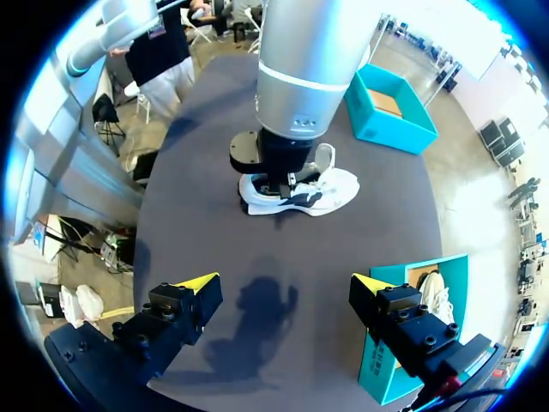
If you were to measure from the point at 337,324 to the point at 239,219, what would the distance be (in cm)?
35.6

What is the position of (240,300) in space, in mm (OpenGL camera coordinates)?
(-106, -206, -369)

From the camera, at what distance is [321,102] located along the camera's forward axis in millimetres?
148

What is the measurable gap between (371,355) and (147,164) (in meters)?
1.39

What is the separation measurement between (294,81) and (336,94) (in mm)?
44

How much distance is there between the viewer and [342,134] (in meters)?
0.54

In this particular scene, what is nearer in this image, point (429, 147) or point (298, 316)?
point (298, 316)

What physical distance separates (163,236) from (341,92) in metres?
0.48

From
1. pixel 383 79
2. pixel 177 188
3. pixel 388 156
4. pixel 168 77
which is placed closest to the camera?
pixel 177 188

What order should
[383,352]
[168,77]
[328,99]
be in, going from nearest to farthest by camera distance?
1. [328,99]
2. [383,352]
3. [168,77]

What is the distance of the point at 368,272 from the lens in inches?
16.34

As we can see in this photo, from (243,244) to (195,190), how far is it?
196mm

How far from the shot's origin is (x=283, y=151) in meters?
0.23

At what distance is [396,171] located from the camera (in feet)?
1.70

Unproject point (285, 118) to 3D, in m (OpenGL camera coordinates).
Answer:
(-0.001, 0.094, -0.168)

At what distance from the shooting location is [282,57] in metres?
0.11

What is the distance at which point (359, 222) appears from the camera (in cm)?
45.2

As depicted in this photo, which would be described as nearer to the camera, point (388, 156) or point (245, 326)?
point (245, 326)

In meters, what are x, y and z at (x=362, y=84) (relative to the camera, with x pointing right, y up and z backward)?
(0.247, 0.413, -0.445)

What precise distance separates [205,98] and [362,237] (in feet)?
2.35

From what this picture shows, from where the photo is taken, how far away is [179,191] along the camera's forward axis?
42.9cm

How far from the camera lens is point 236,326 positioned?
349 mm

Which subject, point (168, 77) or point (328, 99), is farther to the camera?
point (168, 77)
